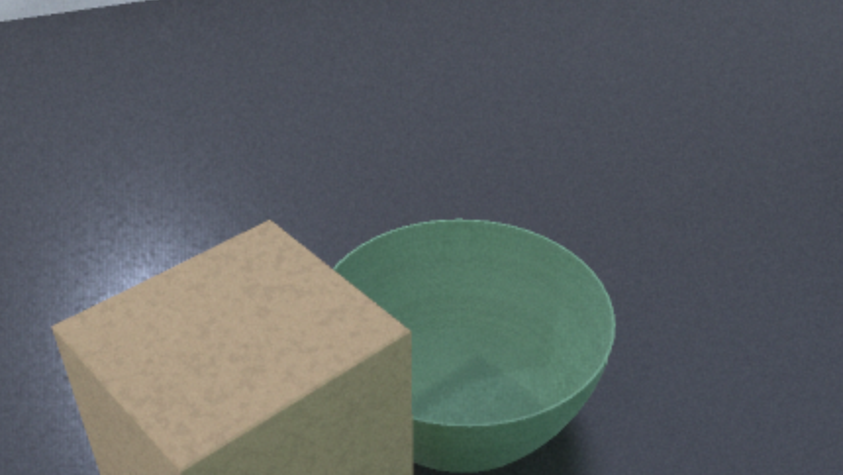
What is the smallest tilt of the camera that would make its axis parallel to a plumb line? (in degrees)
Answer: 51°.
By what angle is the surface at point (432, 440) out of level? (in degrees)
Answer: 78°.
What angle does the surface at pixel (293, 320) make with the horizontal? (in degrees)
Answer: 0°.
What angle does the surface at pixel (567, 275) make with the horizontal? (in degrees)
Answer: 79°.
